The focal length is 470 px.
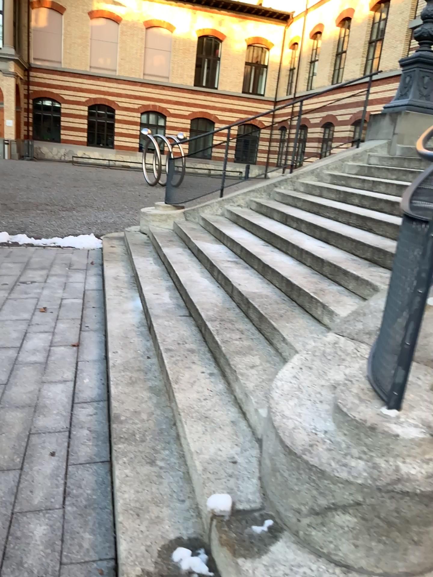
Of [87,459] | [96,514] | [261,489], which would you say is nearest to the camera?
[261,489]

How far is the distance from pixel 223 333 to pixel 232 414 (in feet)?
2.47

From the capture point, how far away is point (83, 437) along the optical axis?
2572 mm

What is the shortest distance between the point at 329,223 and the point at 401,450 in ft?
10.5

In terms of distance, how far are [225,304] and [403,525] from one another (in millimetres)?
2281

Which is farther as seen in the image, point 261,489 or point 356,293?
point 356,293

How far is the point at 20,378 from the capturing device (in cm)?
318

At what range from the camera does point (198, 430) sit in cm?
225

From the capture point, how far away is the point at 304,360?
2.25 meters

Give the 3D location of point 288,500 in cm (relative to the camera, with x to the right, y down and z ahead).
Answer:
(26, 77, 166)

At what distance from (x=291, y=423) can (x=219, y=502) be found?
393 mm

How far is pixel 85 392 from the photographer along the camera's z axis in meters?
3.04

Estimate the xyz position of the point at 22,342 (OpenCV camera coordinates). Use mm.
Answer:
(-1511, 473, 3699)

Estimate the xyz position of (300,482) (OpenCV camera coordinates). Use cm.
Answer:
(29, 69, 162)

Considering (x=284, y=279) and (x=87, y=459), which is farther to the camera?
(x=284, y=279)

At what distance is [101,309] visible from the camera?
15.0ft

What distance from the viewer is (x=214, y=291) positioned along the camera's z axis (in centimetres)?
394

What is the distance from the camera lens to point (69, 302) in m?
4.61

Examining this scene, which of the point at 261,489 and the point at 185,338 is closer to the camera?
the point at 261,489

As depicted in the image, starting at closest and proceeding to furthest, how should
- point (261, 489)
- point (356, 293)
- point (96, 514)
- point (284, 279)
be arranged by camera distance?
point (261, 489) → point (96, 514) → point (356, 293) → point (284, 279)

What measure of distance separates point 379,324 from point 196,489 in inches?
40.2

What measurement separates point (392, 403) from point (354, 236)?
2355mm

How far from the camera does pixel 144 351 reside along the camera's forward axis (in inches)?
132
